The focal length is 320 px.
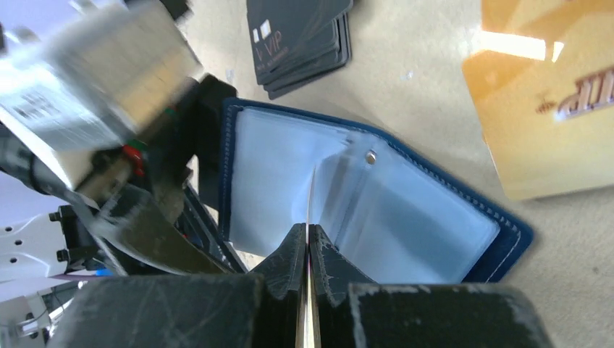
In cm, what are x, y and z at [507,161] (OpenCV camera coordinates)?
(6.8, -0.6, 10.9)

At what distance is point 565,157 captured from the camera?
9.6cm

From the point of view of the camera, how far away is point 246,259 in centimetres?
32.7

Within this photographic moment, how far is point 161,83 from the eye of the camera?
8.7 centimetres

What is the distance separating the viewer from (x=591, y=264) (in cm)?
10.4

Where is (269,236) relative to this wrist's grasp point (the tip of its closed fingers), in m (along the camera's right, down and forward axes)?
(-0.024, 0.009, 0.044)

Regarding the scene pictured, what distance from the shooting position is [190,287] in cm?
3.3

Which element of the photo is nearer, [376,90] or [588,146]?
[588,146]

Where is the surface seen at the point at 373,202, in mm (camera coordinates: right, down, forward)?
(30, 12, 159)

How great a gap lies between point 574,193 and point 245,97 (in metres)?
0.233

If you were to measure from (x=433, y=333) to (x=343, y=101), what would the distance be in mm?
161

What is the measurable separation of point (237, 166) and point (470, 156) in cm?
11.5

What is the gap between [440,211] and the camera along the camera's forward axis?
0.137 meters

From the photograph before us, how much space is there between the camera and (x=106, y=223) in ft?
0.369

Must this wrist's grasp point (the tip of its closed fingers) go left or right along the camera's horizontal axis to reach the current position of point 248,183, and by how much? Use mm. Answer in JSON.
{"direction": "left", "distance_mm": 34}

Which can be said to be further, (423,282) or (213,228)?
(213,228)

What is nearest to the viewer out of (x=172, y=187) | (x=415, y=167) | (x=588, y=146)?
(x=588, y=146)

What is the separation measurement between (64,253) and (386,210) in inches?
14.40

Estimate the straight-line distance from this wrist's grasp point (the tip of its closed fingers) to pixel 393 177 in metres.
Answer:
0.048

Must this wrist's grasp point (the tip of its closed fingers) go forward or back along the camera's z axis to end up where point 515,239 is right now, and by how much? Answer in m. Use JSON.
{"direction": "back", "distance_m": 0.030}

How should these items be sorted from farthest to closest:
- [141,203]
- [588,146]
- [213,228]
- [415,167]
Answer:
[213,228]
[415,167]
[141,203]
[588,146]

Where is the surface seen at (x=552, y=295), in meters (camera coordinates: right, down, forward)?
(0.088, 0.043, 0.114)

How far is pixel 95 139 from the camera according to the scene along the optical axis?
84mm

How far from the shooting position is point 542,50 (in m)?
0.096

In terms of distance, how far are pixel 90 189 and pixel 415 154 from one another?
13.6 cm

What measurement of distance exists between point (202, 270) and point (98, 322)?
0.445ft

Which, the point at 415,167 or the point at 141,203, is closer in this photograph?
the point at 141,203
